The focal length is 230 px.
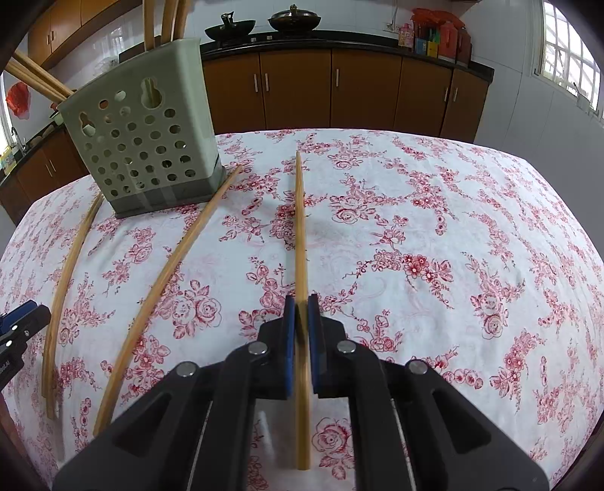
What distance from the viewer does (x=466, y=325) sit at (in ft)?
0.38

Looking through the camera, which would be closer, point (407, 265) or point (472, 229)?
point (407, 265)

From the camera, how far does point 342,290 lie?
0.459 feet

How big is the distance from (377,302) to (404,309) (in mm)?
18

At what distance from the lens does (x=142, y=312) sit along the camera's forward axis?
0.411ft

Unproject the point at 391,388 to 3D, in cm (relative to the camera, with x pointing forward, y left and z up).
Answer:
(6.5, -3.2, -4.9)

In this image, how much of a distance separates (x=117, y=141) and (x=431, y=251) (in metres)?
0.27

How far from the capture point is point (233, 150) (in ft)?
0.86

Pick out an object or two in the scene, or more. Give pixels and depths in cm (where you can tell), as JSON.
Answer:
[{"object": "window", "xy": [570, 53]}, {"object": "table", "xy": [453, 227], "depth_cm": 17.5}]

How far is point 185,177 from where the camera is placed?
0.18m

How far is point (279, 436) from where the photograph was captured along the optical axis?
0.09 metres

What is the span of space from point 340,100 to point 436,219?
126.7 cm

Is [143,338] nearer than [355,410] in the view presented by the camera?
No

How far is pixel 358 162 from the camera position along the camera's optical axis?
24.0 centimetres

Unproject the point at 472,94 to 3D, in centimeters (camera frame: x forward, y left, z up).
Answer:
(101.0, -119.6, 105.7)

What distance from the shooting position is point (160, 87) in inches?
4.38

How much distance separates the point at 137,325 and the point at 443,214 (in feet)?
0.87

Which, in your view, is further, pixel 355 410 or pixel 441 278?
pixel 441 278
